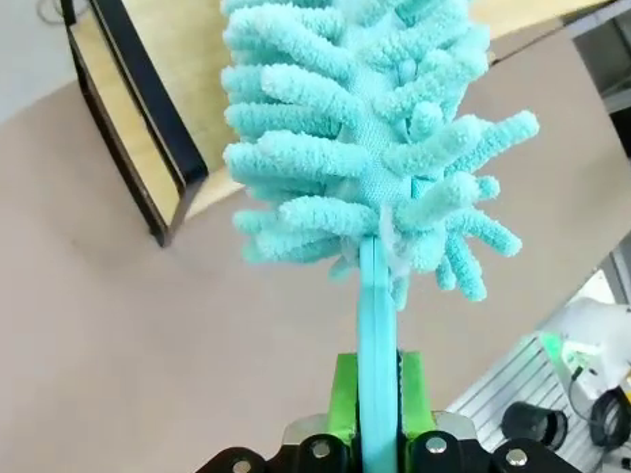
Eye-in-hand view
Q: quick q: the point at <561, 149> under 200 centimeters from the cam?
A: yes
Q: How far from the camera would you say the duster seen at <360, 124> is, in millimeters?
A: 120
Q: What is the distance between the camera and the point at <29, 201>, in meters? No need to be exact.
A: 0.48
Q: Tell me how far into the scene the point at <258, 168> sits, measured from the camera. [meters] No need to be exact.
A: 0.12
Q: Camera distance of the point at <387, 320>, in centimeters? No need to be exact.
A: 12
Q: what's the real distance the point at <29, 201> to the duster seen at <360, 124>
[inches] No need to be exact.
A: 19
